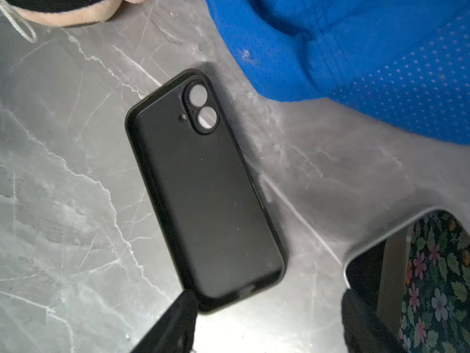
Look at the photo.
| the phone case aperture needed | 7.7 cm |
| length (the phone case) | 15.5 cm |
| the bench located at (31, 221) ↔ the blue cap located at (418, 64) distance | 30.4 cm |
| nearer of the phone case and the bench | the phone case |
